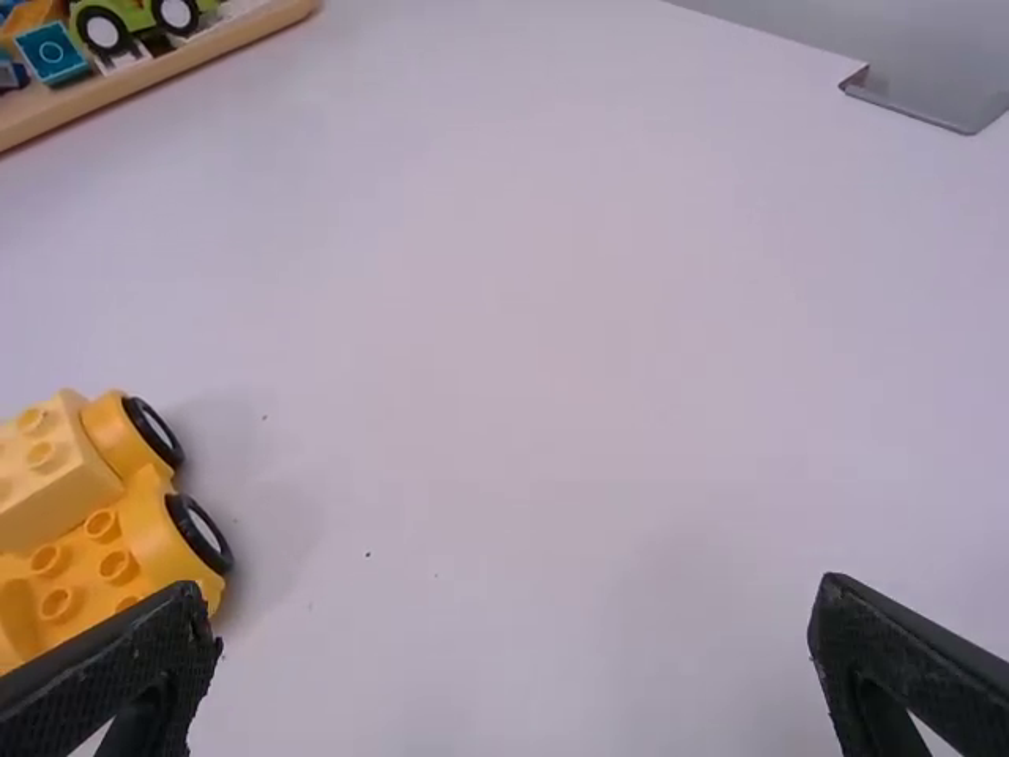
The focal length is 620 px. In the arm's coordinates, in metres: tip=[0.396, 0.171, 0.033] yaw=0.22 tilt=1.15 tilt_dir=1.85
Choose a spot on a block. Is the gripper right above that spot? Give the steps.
Block: at (57, 480)
Spot straight below the gripper: (552, 712)
Error right in the image ≈ -0.128 m
Error up in the image ≈ 0.052 m
Image right, in the arm's axes = (cos(yaw), sin(yaw)) = (cos(0.22), sin(0.22)) = (0.976, 0.218)
Image up, in the arm's axes = (-sin(yaw), cos(yaw)) = (-0.218, 0.976)
Move = error right * image right + error up * image up = -0.128 * (0.976, 0.218) + 0.052 * (-0.218, 0.976) = (-0.136, 0.023) m
Goal = tip + move = (0.396, 0.171) + (-0.136, 0.023) = (0.260, 0.194) m
Length of the move = sqrt((-0.136)^2 + 0.023^2) = 0.138 m
Lined up (within 0.02 m)? 0.138 >= 0.02, so no
